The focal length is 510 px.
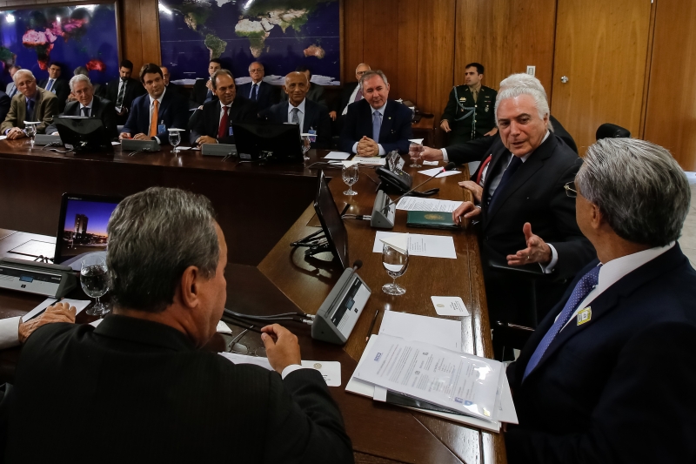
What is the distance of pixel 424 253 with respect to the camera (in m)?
1.96

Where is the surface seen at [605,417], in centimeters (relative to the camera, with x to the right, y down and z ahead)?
(50, 36, 99)

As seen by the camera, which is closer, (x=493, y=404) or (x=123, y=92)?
(x=493, y=404)

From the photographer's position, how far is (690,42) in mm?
5988

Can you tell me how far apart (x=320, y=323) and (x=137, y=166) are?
2.76 m

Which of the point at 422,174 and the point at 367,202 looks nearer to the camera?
the point at 367,202

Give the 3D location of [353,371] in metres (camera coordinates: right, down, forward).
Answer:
(0.01, 0.33, 1.22)

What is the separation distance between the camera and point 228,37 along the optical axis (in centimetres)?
727

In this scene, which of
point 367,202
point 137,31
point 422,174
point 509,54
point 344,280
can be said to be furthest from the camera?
point 137,31

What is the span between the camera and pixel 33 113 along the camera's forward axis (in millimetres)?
5914

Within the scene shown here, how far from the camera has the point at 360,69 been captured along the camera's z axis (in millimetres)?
6516

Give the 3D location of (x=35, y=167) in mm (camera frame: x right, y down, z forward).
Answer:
(-2342, -482, 3832)

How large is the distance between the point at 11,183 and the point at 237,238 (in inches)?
75.7

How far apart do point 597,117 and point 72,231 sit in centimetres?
634

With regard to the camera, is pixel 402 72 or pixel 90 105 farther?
pixel 402 72

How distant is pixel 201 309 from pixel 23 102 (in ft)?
20.8

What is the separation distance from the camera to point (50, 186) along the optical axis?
384 cm

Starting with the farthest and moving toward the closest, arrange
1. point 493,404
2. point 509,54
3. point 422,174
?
1. point 509,54
2. point 422,174
3. point 493,404

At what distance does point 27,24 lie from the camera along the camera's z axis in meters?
8.33

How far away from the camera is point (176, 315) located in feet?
2.84

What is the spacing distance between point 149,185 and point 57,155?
2.87ft

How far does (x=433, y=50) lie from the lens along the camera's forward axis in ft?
21.9

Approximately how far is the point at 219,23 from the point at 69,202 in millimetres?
6210
